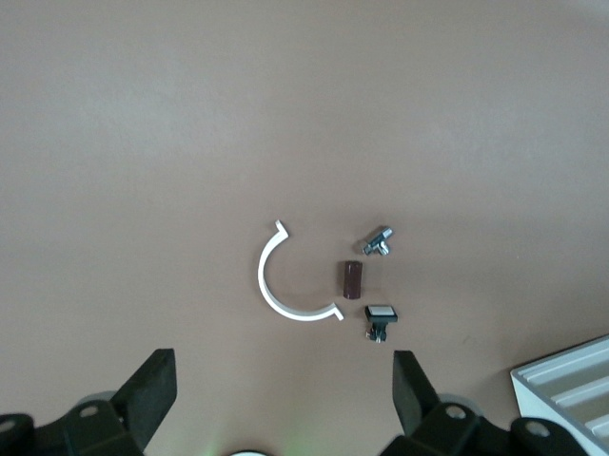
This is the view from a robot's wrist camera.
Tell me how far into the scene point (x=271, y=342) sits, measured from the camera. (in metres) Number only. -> 0.651
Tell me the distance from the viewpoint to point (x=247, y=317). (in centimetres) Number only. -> 63.9
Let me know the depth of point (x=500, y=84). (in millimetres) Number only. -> 597
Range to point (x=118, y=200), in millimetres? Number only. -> 585
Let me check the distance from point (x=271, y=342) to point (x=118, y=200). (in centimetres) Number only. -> 34.8
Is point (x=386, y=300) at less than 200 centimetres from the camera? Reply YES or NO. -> YES
